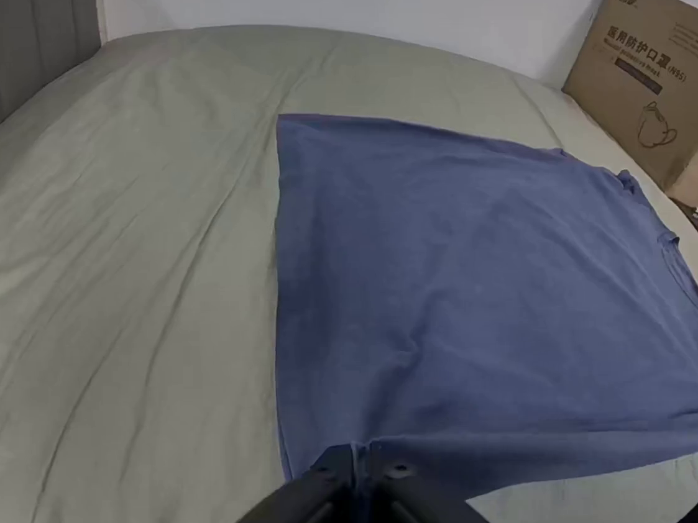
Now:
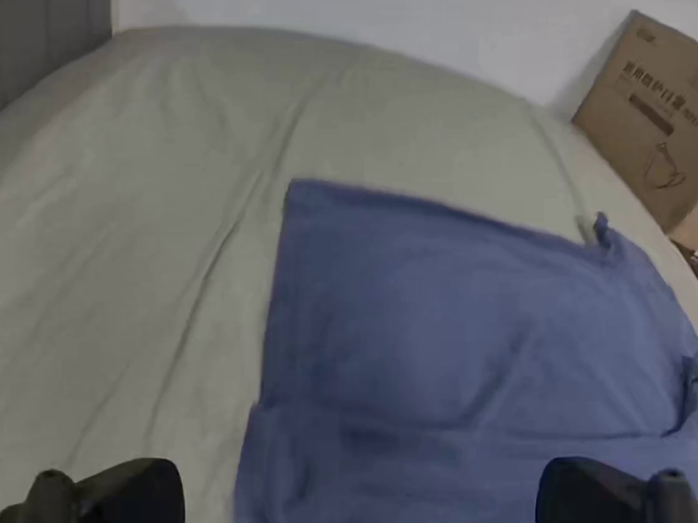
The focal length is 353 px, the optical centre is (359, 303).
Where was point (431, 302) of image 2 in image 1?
[423, 249]
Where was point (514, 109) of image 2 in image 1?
[501, 81]
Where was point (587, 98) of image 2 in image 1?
[575, 66]
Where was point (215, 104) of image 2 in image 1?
[206, 93]
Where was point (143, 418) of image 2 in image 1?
[143, 369]
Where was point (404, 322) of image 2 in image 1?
[396, 267]
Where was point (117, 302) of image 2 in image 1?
[118, 269]
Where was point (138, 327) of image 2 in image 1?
[139, 287]
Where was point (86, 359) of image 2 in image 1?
[89, 321]
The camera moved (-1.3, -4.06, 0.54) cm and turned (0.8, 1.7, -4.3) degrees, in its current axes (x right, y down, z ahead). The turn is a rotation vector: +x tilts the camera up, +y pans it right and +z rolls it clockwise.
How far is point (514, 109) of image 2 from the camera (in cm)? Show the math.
Same point in image 1: (501, 81)
Lens distortion: too large to triangulate
Depth by eye ≈ 81.7 cm
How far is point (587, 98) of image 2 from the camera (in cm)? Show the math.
Same point in image 1: (575, 66)
Lens distortion: too large to triangulate
Depth by eye ≈ 91.9 cm
